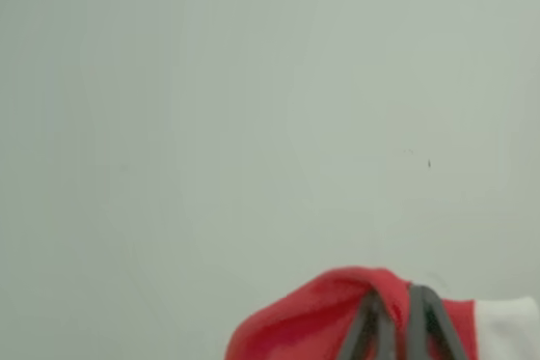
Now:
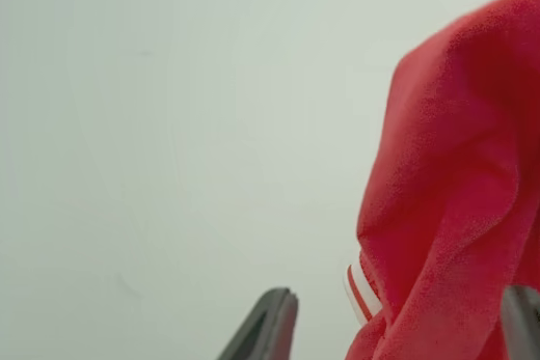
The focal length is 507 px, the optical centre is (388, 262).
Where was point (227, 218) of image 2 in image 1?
[214, 314]
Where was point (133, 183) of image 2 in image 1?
[117, 288]
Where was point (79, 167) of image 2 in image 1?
[62, 278]
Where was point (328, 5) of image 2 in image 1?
[304, 104]
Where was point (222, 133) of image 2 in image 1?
[206, 232]
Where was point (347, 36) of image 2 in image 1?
[324, 131]
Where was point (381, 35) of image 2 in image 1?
[357, 127]
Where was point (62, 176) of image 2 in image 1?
[46, 288]
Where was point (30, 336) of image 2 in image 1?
out of view
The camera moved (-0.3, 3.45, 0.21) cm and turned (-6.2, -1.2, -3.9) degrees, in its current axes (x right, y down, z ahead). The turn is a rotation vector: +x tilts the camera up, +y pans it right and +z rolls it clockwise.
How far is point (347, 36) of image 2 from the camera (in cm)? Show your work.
In image 1: (324, 131)
Lens distortion: small
Without the rotation = (324, 131) rotated by (6.2, 1.2, 3.9) degrees = (344, 67)
Disparity in y = 67 - 36 = 31 px
Pixels from centre = 67 - 262 = -195 px
Depth = (focal length × move down - pixels from centre × move ahead) / disparity = (507 × 3.45 - (-195) × 0.21) / 31 = (1749.15 - (-40.95)) / 31 = 1790.1 / 31 = 57.7 cm
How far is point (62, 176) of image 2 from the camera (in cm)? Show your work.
In image 1: (46, 288)
Lens distortion: too large to triangulate
Depth by eye ≈ 48.7 cm
